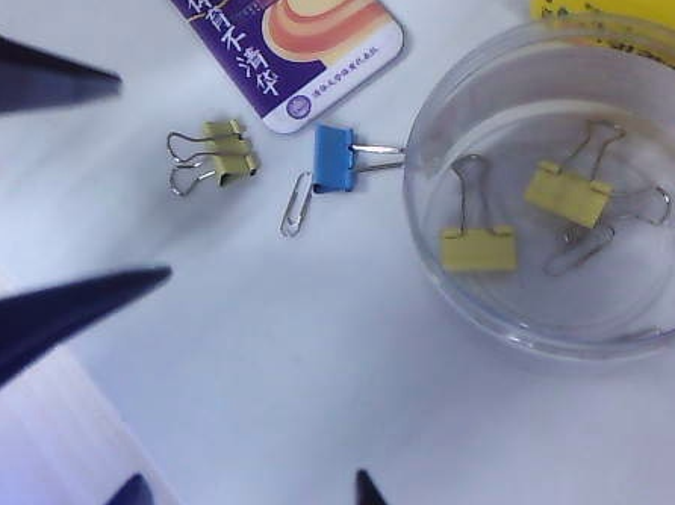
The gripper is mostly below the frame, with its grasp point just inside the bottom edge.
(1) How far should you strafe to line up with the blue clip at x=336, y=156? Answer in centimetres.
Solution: 1.2 centimetres to the right.
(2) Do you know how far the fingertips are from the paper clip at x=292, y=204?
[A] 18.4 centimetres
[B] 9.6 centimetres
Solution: [A] 18.4 centimetres
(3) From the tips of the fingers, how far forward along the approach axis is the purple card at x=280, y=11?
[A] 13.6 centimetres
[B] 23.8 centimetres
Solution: [B] 23.8 centimetres
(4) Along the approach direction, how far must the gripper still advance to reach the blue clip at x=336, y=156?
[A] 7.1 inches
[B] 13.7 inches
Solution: [A] 7.1 inches
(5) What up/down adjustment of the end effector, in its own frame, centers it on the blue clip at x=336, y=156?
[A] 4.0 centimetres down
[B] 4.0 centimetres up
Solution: [A] 4.0 centimetres down
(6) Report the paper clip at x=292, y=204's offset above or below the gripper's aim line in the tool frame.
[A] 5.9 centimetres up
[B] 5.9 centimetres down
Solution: [B] 5.9 centimetres down
